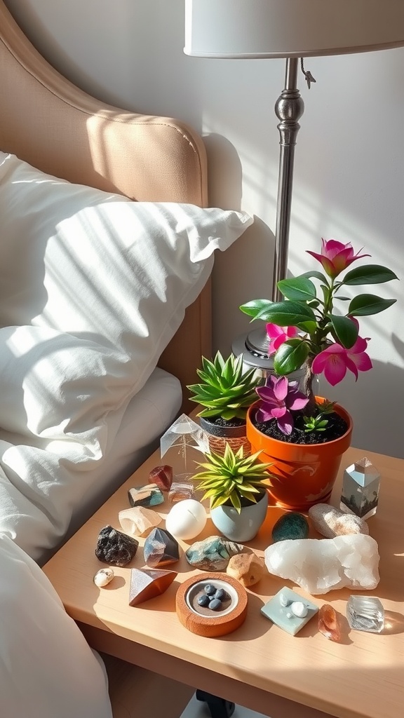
**Question:** Find the distance between the metal lamp stem at (285, 167) and the camera. In m, please.
**Answer:** 1.37

**Question:** Tell me how far into the scene the orange terracotta pot at (299, 464) sits, measured from the camera. In m, please.
**Answer:** 1.30

**Question:** Is the black rough rock nearer than 2m to the camera or not?
**Answer:** Yes

**Question:** Estimate depth: the white ceramic pot at (240, 520). In m, please.
**Answer:** 1.28

